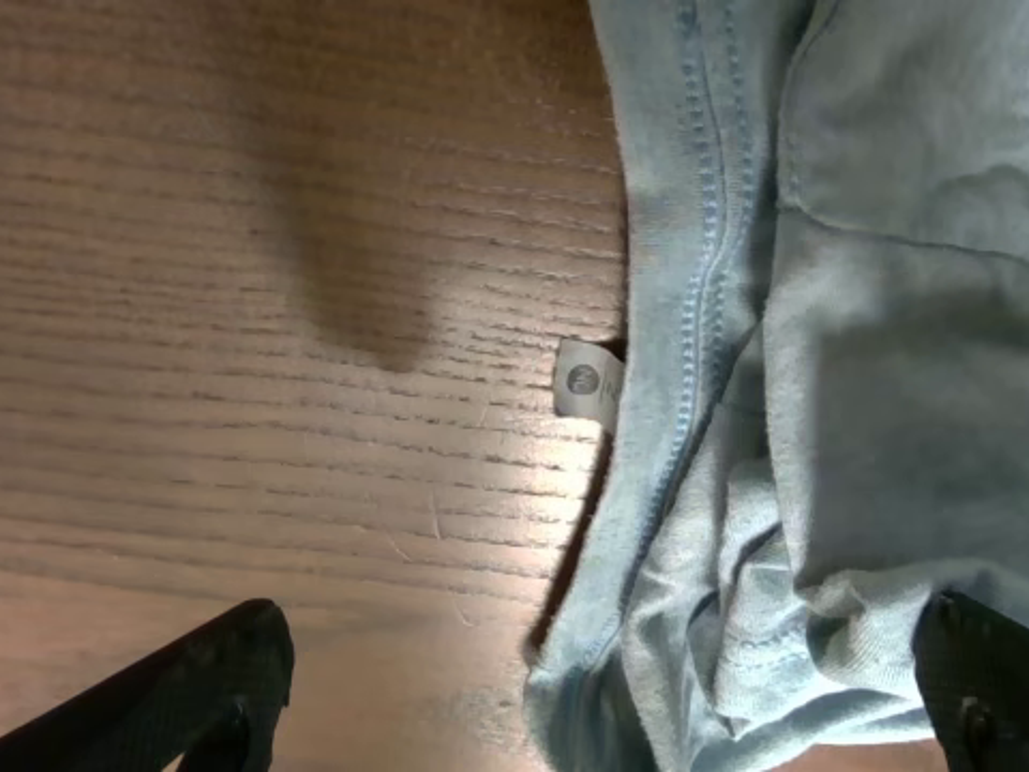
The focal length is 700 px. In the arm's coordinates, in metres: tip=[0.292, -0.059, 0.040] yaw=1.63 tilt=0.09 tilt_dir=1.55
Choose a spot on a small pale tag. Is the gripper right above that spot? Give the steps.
Small pale tag: pixel (588, 376)
Spot straight below the gripper: (578, 437)
Gap right in the picture ≈ 0.002 m
Gap up in the picture ≈ 0.014 m
Picture right, in the arm's axes = (cos(yaw), sin(yaw)) = (cos(1.63), sin(1.63)) = (-0.059, 0.998)
Picture up, in the arm's axes = (-sin(yaw), cos(yaw)) = (-0.998, -0.059)
Move = gap right × picture right + gap up × picture up = 0.002 × (-0.059, 0.998) + 0.014 × (-0.998, -0.059) = (-0.014, 0.001) m
New position = tip + move = (0.292, -0.059) + (-0.014, 0.001) = (0.278, -0.058) m
Length of the move = √((-0.014)² + 0.001²) = 0.014 m
Lined up (within 0.02 m)? 0.014 < 0.02, so yes
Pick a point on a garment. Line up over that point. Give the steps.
Garment: pixel (955, 387)
Spot straight below the gripper: (578, 437)
Gap right in the picture ≈ 0.067 m
Gap up in the picture ≈ 0.017 m
Picture right, in the arm's axes = (cos(yaw), sin(yaw)) = (cos(1.63), sin(1.63)) = (-0.059, 0.998)
Picture up, in the arm's axes = (-sin(yaw), cos(yaw)) = (-0.998, -0.059)
Move = gap right × picture right + gap up × picture up = 0.067 × (-0.059, 0.998) + 0.017 × (-0.998, -0.059) = (-0.021, 0.066) m
New position = tip + move = (0.292, -0.059) + (-0.021, 0.066) = (0.271, 0.007) m
Length of the move = √((-0.021)² + 0.066²) = 0.069 m
Lined up already (within 0.02 m)? 0.069 ≥ 0.02, so no
